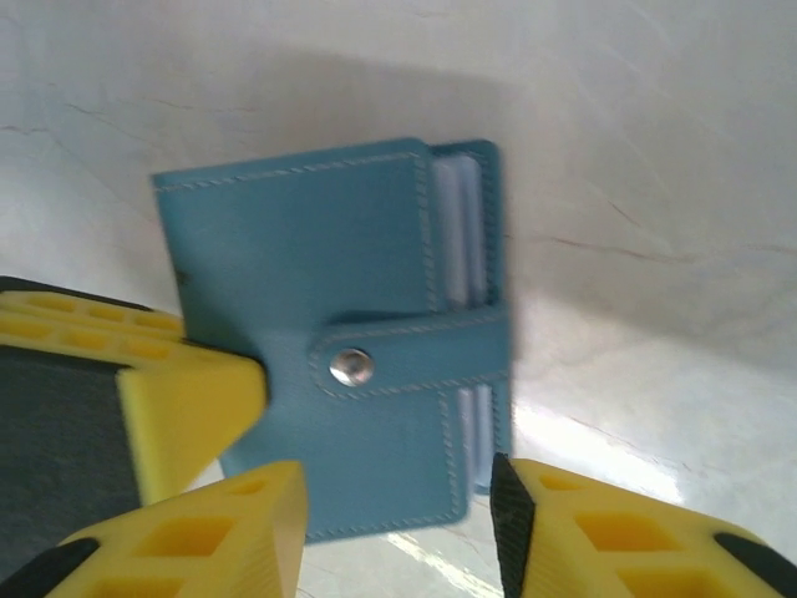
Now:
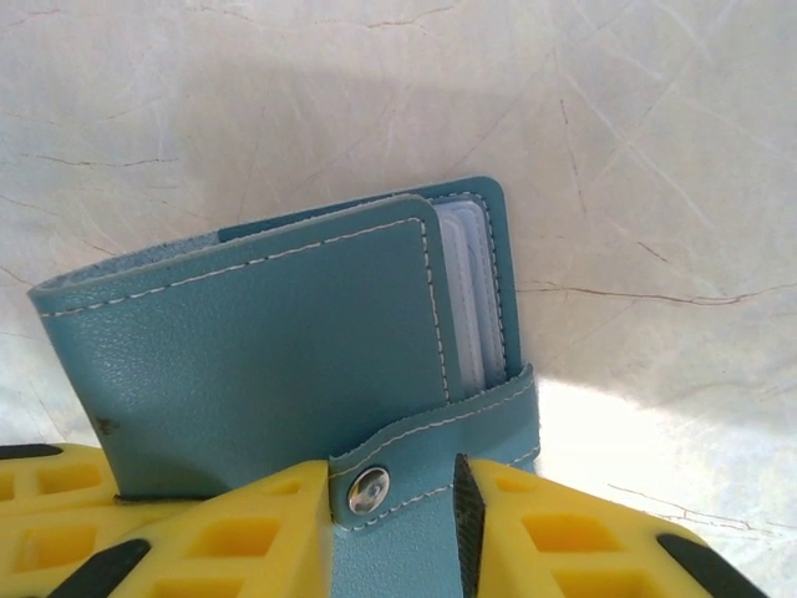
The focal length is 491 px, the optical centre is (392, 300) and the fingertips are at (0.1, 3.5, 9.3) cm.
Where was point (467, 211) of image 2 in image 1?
[467, 164]
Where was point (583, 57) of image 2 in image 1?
[578, 50]
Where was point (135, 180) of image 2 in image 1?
[222, 123]
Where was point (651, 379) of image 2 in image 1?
[613, 322]
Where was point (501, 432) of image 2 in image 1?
[475, 350]
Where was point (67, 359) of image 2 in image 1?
[166, 224]
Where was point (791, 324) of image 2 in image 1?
[731, 285]
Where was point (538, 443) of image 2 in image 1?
[509, 371]
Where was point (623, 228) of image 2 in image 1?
[598, 191]
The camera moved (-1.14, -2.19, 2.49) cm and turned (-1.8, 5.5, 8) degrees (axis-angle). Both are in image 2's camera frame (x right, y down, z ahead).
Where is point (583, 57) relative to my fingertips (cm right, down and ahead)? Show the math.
Same point in image 1: (578, 50)
Lens distortion: small
Without the rotation = (578, 50) rotated by (1.8, -5.5, -8) degrees = (492, 17)
Shift in x = 492 - 583 = -91 px
Pixels from centre = 492 - 392 = 100 px
Depth = (focal length * move right - pixels from centre * move ahead) / shift = (491 * (-1.14) - 100 * 2.49) / (-91) = (-559.74 - 249) / (-91) = -808.74 / (-91) = 8.9 cm
Right of the camera = (x - centre x) * depth / focal length = (583 - 392) * 8.9 / 491 = 3.5 cm
Down from the camera = (y - centre y) * depth / focal length = (57 - 300) * 8.9 / 491 = -4.4 cm
Offset = (right, down, depth) - fingertips = (3.5, -4.4, 8.9) - (0.1, 3.5, 9.3) = (3.4, -7.9, -0.4) cm
If I closed now, would that point be between the fingertips? no
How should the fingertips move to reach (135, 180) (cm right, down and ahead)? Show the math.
Same point in image 1: (222, 123)
Lens distortion: small
Without the rotation = (222, 123) rotated by (1.8, -5.5, -8) degrees = (139, 128)
Shift in y = 128 - 180 = -52 px
Pixels from centre = 128 - 300 = -172 px
Depth = (focal length * move down - pixels from centre * move ahead) / shift = (491 * (-2.19) - (-172) * 2.49) / (-52) = (-1075.29 - (-428.28)) / (-52) = -647.01 / (-52) = 12.4 cm
Right of the camera = (x - centre x) * depth / focal length = (135 - 392) * 12.4 / 491 = -6.5 cm
Down from the camera = (y - centre y) * depth / focal length = (180 - 300) * 12.4 / 491 = -3.0 cm
Offset = (right, down, depth) - fingertips = (-6.5, -3.0, 12.4) - (0.1, 3.5, 9.3) = (-6.6, -6.5, 3.1) cm
If I closed now, would that point be between the fingertips? no
